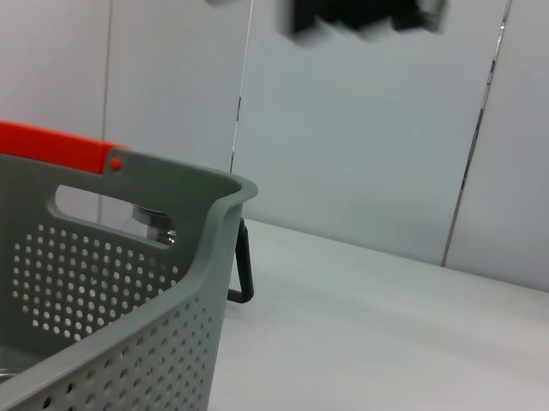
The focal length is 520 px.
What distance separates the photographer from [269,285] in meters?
0.65

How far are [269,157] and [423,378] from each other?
499mm

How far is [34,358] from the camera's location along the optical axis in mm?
423

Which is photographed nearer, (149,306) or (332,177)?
(149,306)

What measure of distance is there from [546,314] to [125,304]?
0.57m

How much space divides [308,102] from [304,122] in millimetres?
34

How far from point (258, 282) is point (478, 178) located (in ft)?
1.25

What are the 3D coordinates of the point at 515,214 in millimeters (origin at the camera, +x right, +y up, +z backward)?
(367, -9, -786)

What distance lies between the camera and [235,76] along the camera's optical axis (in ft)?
2.79

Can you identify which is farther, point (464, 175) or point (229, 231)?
point (464, 175)

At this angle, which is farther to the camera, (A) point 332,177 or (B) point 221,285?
(A) point 332,177

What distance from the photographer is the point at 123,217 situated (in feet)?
2.06

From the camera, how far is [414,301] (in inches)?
26.41

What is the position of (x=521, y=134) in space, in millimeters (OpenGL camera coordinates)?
(366, 108, -763)

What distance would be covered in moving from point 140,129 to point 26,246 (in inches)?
9.86

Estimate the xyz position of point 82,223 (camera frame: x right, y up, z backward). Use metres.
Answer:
(-0.139, -0.011, -0.392)

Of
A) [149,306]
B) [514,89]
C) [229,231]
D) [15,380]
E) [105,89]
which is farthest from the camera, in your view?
[514,89]

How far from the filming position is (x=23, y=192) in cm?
40.2

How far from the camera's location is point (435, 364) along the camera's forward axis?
0.52 meters

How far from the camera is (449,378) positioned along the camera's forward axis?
500 millimetres

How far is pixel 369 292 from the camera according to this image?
2.226ft

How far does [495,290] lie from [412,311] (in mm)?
187

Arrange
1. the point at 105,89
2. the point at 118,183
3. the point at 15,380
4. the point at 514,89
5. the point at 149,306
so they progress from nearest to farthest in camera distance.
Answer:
the point at 15,380 → the point at 149,306 → the point at 118,183 → the point at 105,89 → the point at 514,89
